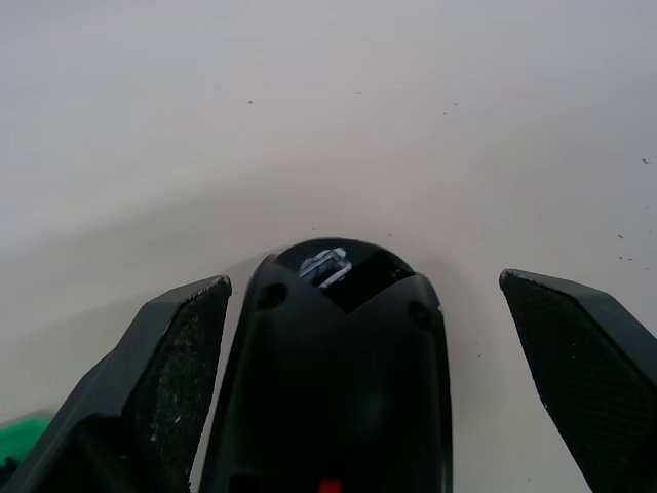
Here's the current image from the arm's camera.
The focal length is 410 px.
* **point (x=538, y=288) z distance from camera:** 83 mm
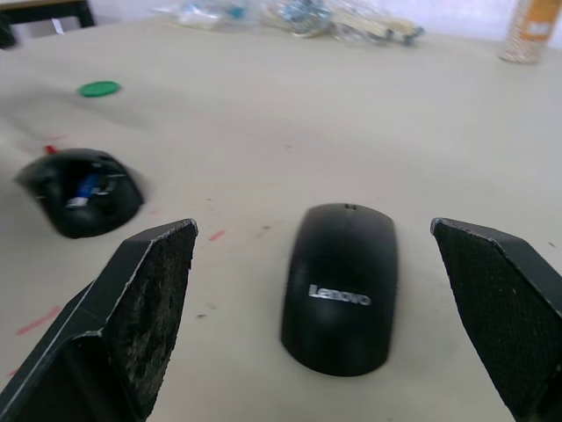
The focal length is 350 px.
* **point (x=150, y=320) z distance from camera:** 69 mm
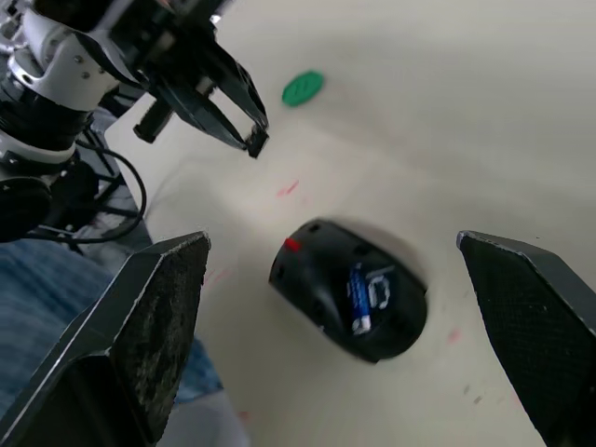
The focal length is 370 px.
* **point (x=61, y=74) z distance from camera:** 247 mm
